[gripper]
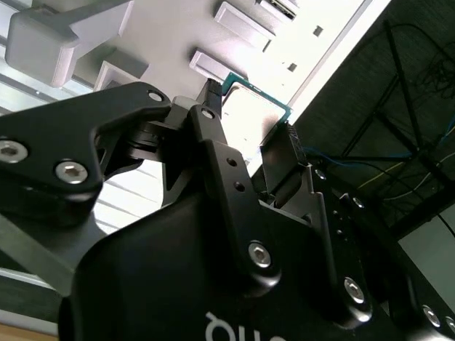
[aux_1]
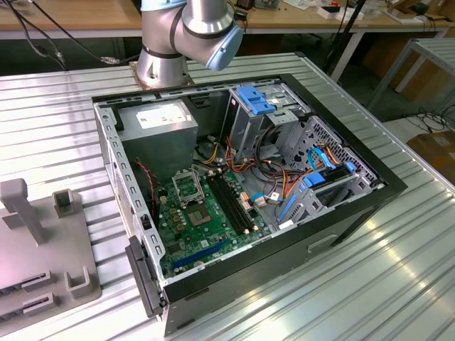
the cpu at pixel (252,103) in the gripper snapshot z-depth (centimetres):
14.7
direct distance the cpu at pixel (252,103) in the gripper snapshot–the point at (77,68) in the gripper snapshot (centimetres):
22.3
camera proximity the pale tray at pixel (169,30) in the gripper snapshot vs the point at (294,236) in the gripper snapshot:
point at (294,236) in the gripper snapshot
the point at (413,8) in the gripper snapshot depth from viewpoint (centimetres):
99.9
